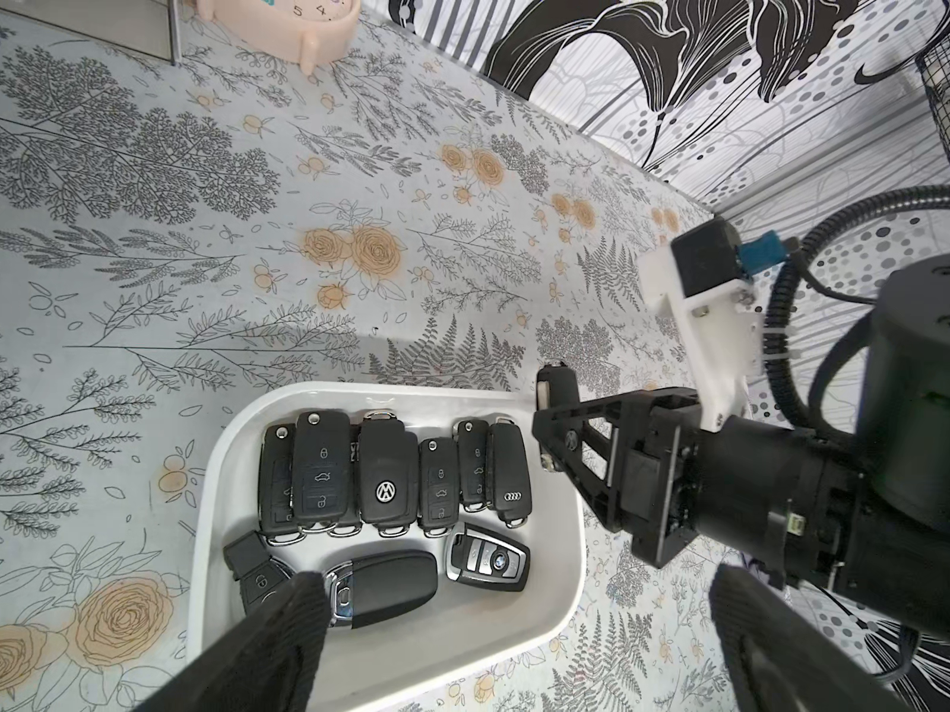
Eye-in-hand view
- With columns numbered from the left edge, is the column shift that would bring the key @ [322, 448] to the centre negative or positive? Answer in JSON.
- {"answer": "positive"}
- Filling the blank in 'the key @ [322, 448] is to the ___ of the chrome-ended fob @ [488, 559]', which word makes it false, left or right? Answer in JSON.
- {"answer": "right"}
